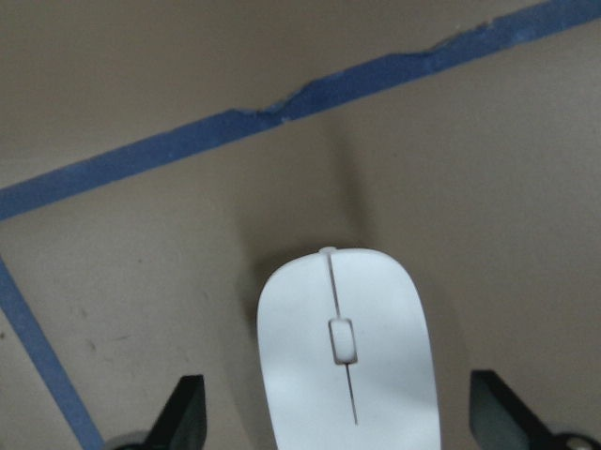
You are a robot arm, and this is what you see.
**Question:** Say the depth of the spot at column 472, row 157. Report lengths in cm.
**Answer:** Roughly 14.7 cm.

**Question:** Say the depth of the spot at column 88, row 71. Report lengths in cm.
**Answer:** Roughly 13.8 cm.

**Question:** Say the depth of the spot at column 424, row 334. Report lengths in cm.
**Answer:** Roughly 14.3 cm.

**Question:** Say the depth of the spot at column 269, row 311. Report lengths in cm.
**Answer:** Roughly 14.5 cm.

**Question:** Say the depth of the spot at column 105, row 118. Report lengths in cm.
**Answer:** Roughly 14.2 cm.

